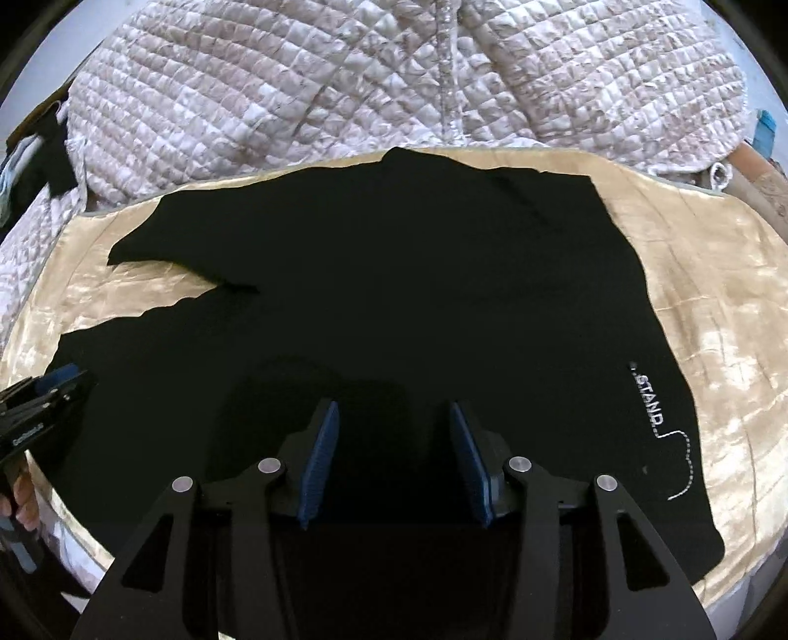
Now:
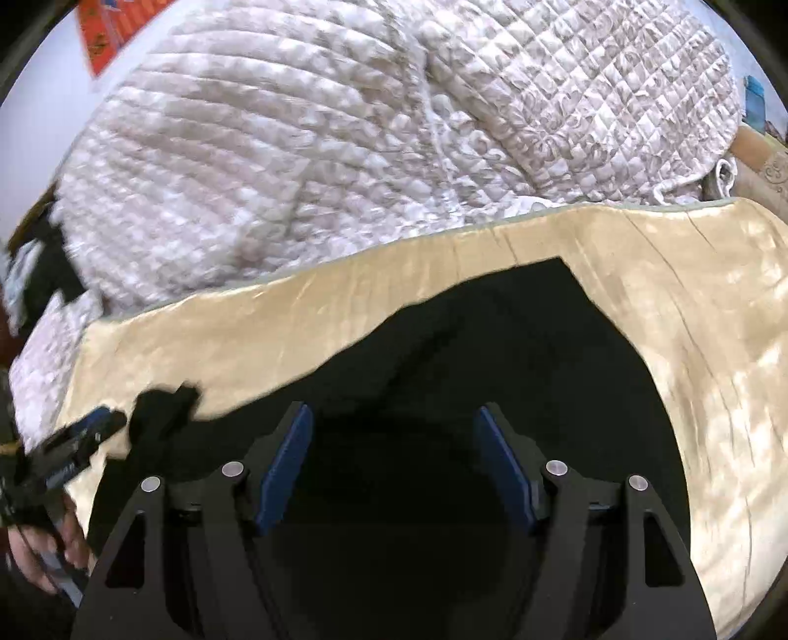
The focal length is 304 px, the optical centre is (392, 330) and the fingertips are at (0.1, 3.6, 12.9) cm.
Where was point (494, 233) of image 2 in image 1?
[495, 155]
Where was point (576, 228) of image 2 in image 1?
[571, 164]
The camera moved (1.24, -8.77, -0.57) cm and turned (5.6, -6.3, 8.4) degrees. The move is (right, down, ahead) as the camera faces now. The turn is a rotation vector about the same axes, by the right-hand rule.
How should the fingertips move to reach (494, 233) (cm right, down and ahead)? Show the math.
Match in image 1: (495, 155)
Lens distortion: too large to triangulate
Depth by eye ≈ 30.6 cm
Right of the camera ≈ 11.2 cm
Down from the camera ≈ -10.6 cm
Offset = (right, down, depth) - fingertips = (11.2, -10.6, 30.6) - (0.1, 3.6, 12.9) = (11.1, -14.2, 17.7) cm
Would the fingertips close on that exact spot? no
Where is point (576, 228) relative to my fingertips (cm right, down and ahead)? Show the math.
Match in image 1: (571, 164)
Lens distortion: too large to triangulate
Depth by eye ≈ 25.8 cm
Right of the camera ≈ 19.0 cm
Down from the camera ≈ -10.6 cm
Offset = (right, down, depth) - fingertips = (19.0, -10.6, 25.8) - (0.1, 3.6, 12.9) = (18.9, -14.2, 12.9) cm
Would the fingertips close on that exact spot? no
